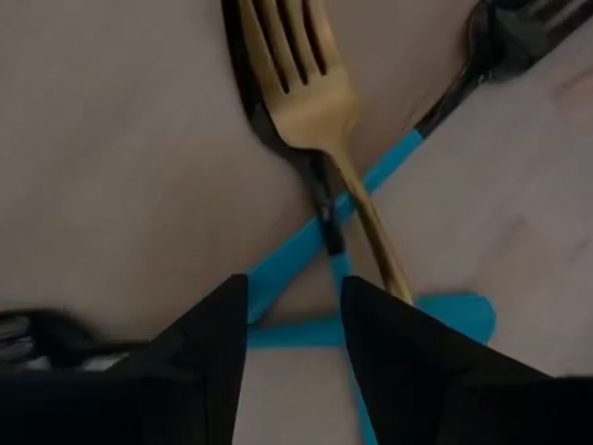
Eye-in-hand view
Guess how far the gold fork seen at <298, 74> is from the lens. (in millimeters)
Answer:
108 mm from the camera.
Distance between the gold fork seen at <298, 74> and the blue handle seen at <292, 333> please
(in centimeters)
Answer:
They're about 7.1 cm apart.
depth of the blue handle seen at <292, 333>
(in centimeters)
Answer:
The blue handle seen at <292, 333> sits about 11.4 cm away.
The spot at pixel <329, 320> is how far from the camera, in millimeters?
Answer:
Estimated at 118 mm.
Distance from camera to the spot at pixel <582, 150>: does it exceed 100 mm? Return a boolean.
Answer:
true
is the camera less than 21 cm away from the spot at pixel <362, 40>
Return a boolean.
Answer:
true
